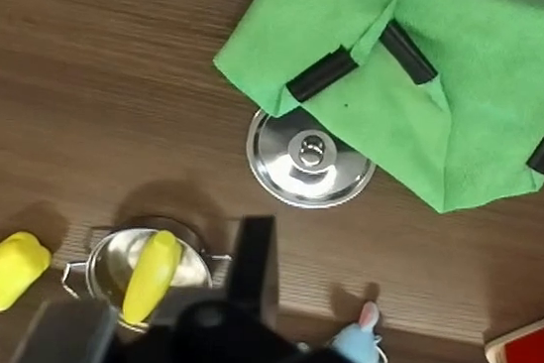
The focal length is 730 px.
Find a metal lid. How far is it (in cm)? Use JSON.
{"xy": [312, 172], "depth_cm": 53.9}
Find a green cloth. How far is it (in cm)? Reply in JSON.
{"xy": [449, 132], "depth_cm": 48.6}
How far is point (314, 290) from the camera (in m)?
0.595
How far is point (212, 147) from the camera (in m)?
0.541
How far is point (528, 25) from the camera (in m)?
0.456
